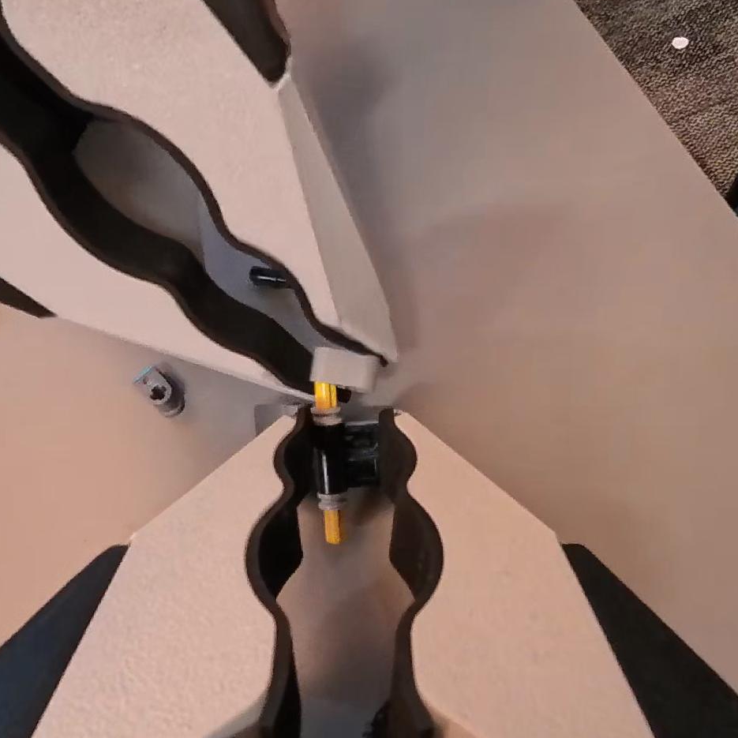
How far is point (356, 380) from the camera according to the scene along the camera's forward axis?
0.488 feet

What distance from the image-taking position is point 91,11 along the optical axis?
0.333ft

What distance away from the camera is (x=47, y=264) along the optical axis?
124mm

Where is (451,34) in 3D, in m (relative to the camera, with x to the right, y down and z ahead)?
(0.026, -0.104, 0.232)

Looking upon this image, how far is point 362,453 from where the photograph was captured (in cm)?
14.9

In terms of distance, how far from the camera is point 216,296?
0.144 metres

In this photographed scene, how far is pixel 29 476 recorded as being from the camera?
0.580 ft

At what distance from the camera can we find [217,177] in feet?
0.381

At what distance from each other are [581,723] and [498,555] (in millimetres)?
28

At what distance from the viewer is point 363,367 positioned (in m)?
0.148

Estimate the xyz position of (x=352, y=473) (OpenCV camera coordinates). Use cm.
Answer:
(-0.4, 2.6, 15.0)

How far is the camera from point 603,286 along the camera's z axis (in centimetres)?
18.0

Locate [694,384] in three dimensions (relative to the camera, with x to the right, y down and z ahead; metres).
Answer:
(0.081, 0.006, 0.163)
